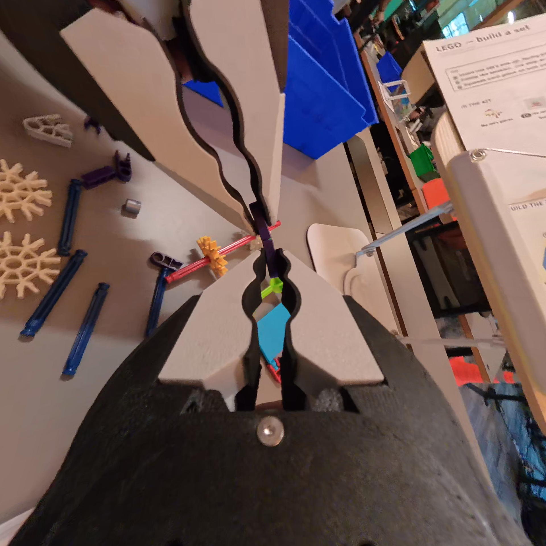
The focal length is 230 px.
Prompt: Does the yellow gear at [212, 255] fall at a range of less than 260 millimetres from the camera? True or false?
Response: true

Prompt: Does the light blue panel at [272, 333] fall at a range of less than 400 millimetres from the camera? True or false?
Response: true

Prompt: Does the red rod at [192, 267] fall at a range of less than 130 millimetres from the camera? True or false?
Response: false

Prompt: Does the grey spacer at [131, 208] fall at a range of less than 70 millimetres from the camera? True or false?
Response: false

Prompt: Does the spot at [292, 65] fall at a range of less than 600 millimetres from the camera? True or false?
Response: true

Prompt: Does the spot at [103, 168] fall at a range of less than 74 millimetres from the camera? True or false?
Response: false

